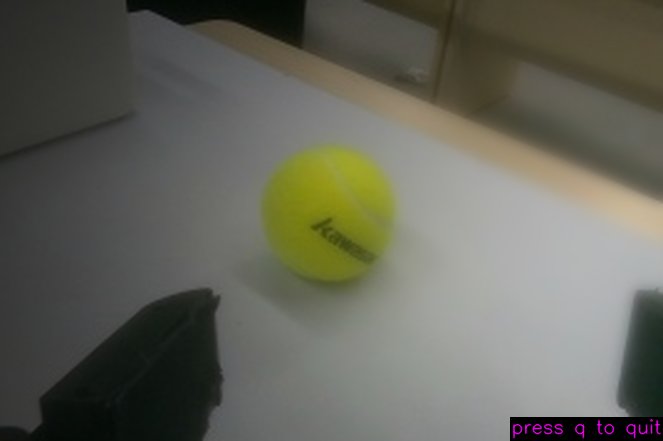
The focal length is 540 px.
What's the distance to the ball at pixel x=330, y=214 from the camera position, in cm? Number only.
24.7
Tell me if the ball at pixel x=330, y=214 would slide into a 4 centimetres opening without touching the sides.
No.
